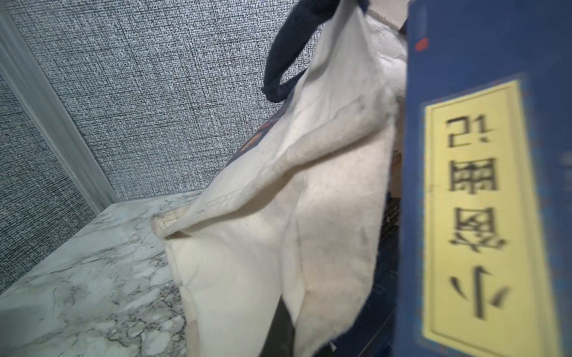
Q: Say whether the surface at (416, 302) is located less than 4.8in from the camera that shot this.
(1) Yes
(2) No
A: (1) Yes
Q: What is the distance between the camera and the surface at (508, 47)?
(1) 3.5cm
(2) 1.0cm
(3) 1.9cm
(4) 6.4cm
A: (4) 6.4cm
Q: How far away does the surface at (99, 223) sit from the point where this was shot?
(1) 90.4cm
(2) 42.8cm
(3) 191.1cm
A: (2) 42.8cm
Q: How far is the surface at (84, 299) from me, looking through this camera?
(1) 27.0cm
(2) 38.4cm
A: (1) 27.0cm
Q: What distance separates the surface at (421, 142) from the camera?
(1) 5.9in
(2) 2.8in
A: (2) 2.8in
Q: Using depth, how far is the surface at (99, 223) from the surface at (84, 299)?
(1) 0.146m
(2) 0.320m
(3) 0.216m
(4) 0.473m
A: (3) 0.216m
